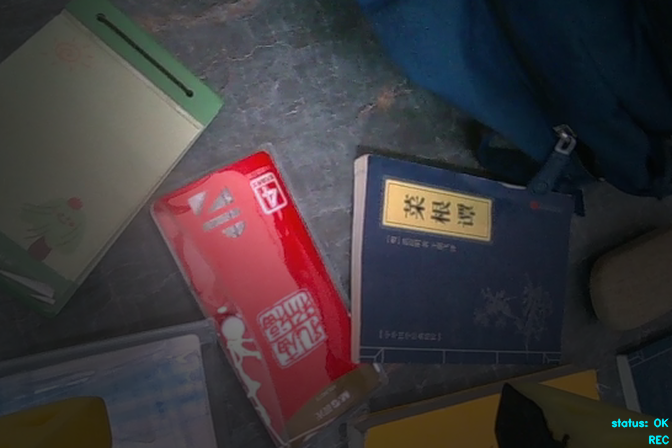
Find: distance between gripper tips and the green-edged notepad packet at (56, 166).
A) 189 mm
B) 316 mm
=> A)
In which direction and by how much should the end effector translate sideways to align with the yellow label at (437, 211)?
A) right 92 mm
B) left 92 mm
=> A)
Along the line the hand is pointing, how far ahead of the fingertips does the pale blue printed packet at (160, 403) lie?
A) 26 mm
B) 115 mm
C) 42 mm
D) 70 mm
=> B)
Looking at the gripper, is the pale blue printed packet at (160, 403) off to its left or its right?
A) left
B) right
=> A)
